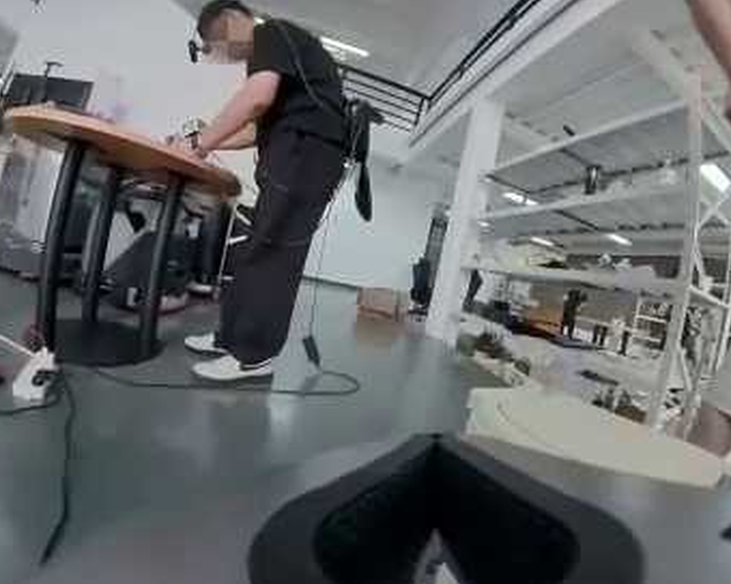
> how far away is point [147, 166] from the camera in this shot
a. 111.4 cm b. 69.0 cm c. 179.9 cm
a
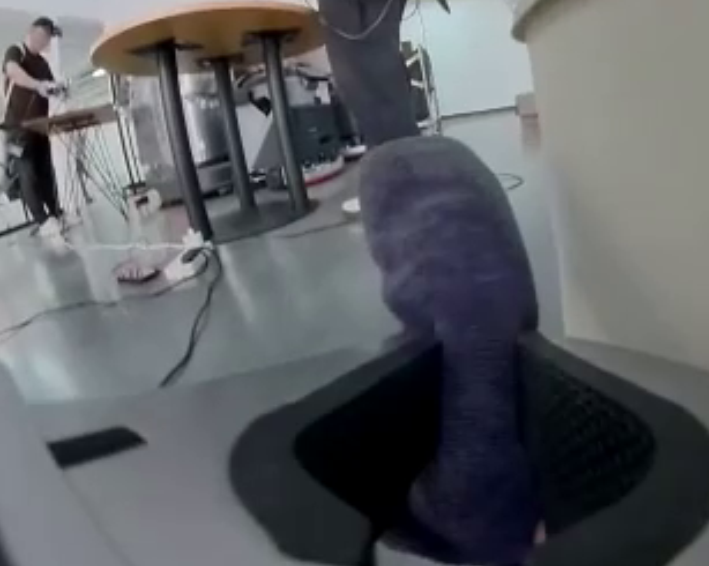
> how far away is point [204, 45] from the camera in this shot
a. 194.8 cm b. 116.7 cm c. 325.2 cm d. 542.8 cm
b
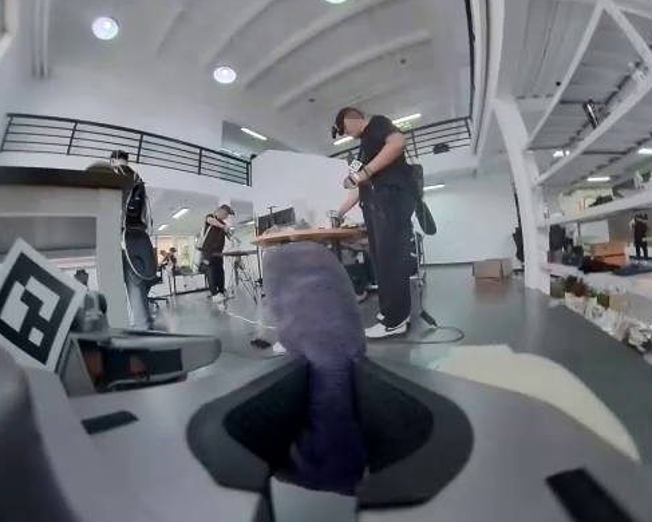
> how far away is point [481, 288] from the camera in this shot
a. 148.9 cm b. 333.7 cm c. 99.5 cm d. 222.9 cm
d
